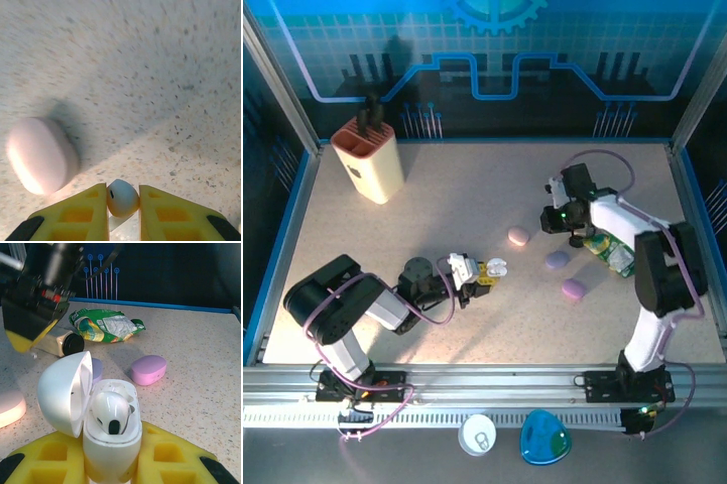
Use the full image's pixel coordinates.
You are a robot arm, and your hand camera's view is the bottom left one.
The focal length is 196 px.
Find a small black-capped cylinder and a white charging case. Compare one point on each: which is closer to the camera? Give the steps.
Small black-capped cylinder: pixel (61, 342), depth ≈ 33.6 cm
White charging case: pixel (111, 436), depth ≈ 6.0 cm
Compare the depths: 6.0 < 33.6
Closer: white charging case
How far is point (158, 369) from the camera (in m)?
0.279
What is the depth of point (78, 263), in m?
0.233
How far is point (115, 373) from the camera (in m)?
0.315
